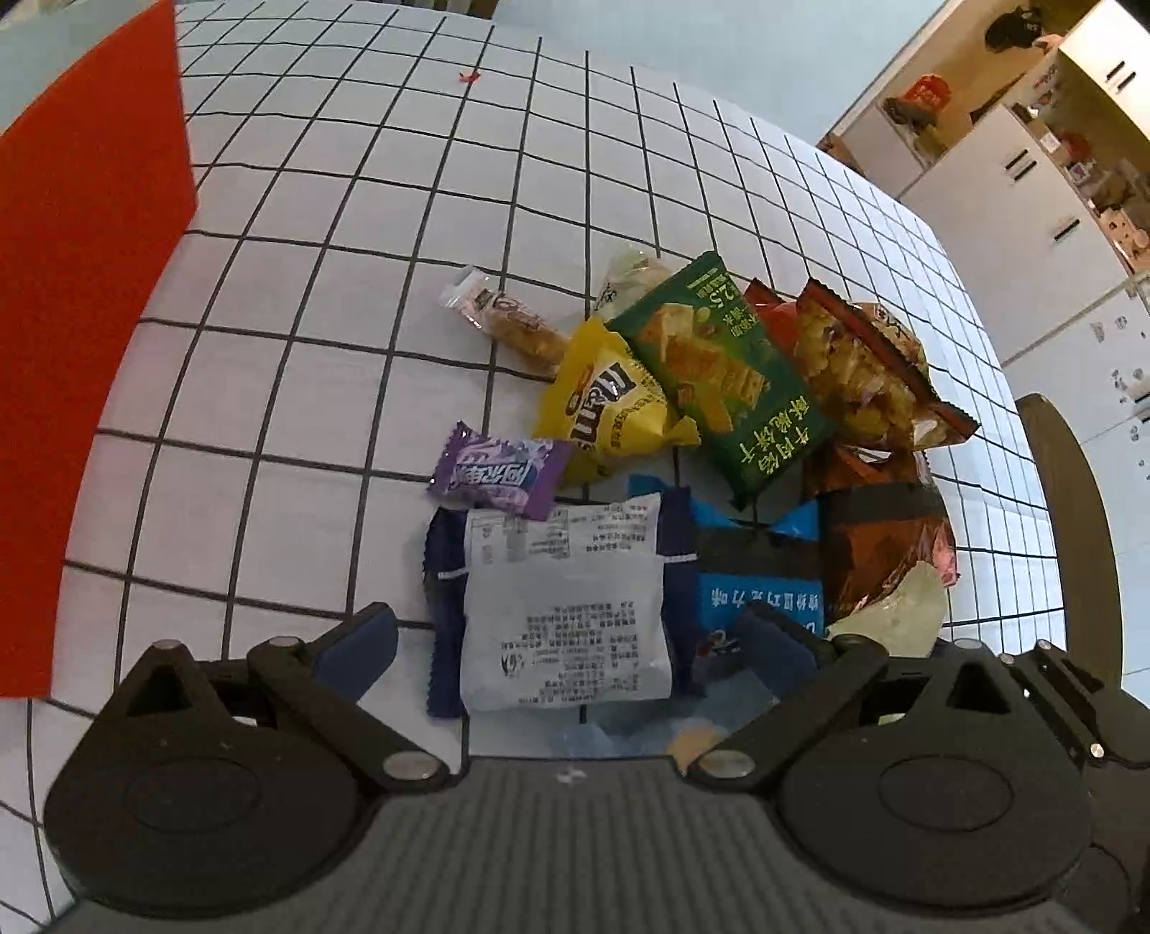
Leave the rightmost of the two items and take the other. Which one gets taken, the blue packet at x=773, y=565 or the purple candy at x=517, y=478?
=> the purple candy
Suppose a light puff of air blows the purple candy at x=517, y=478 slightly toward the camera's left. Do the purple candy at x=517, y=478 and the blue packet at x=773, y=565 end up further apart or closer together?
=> further apart
